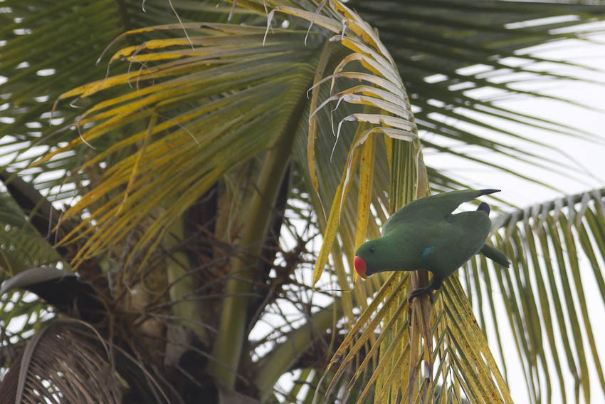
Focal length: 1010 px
(1) Tell me how far into the scene the green parrot sits, measured from the camera. [m]
Solution: 1.9
(2) Compute the depth of pixel 424,214 in camera coordinates. [m]
Solution: 1.9
(3) Estimate the camera's range to pixel 450,258. [m]
Solution: 1.9
